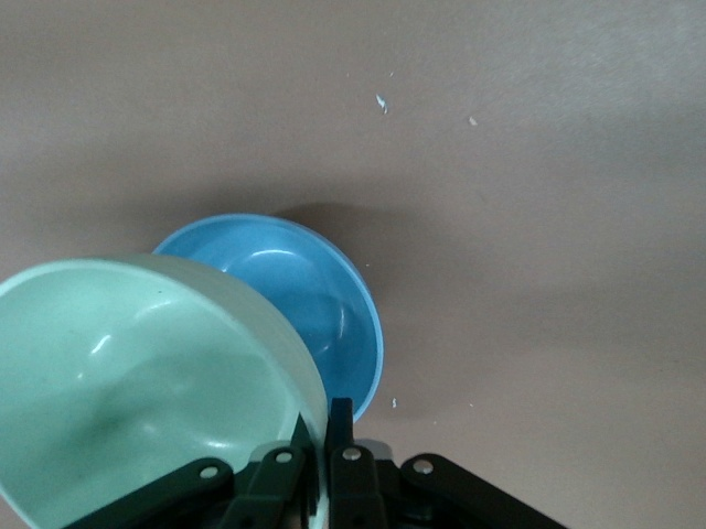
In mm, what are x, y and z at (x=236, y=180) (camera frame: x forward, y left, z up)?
(246, 69, 50)

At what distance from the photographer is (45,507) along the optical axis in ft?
0.467

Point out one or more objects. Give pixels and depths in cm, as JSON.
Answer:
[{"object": "blue bowl", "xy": [303, 310], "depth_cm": 25.3}, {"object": "green bowl", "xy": [143, 386], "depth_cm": 17.1}]

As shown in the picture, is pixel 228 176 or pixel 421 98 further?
pixel 228 176

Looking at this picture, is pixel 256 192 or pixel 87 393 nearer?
pixel 87 393

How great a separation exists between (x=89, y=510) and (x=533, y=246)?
231mm

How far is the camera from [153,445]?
0.559ft

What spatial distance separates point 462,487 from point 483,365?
0.166m

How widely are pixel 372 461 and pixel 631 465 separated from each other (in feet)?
0.773

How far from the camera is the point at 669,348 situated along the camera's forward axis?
0.239m

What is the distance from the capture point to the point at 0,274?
0.287 m

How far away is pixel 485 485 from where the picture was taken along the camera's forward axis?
0.102m

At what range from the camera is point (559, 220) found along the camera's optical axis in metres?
0.228

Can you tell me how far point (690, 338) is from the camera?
23.6 cm

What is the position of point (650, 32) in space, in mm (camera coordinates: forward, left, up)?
(198, -138, 109)

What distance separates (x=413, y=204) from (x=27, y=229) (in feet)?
0.816

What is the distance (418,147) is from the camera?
22.7 cm

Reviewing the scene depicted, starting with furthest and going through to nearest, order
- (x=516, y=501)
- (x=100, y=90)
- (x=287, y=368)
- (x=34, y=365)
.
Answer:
(x=100, y=90) → (x=34, y=365) → (x=287, y=368) → (x=516, y=501)
